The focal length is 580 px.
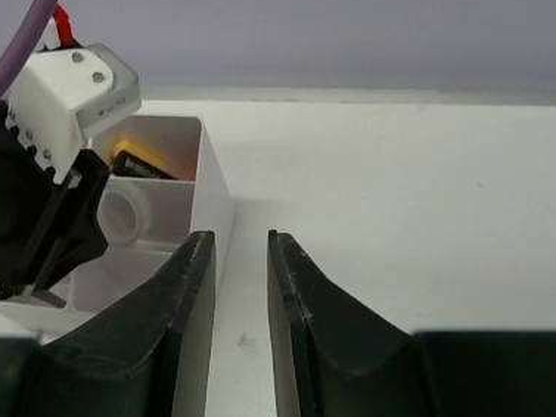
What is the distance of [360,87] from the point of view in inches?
24.41

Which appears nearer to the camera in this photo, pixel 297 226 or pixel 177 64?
pixel 297 226

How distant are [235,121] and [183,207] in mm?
181

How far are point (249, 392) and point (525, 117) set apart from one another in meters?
0.35

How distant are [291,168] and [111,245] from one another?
194mm

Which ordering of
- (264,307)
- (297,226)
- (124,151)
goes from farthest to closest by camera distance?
(297,226)
(264,307)
(124,151)

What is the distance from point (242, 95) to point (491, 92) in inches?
10.14

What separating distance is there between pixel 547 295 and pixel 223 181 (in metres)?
0.27

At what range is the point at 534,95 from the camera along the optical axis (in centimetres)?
56.7

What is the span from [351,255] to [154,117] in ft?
0.67

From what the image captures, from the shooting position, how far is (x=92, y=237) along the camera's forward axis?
0.36 meters

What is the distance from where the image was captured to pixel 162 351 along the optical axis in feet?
0.26

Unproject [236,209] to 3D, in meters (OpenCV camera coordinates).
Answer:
(-0.040, 0.001, 0.552)

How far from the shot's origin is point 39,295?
0.47 m

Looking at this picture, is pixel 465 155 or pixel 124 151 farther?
pixel 465 155

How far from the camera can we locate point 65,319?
468 millimetres

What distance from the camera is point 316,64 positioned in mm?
606

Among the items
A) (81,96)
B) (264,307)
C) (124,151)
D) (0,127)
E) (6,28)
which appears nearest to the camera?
(81,96)

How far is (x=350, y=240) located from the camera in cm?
51.5

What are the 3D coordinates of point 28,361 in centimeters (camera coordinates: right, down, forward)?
(-1.7, 1.0, 3.8)

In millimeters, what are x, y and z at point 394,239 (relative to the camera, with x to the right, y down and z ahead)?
(99, 26, 508)

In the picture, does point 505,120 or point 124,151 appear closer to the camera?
point 124,151

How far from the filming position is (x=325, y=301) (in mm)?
97
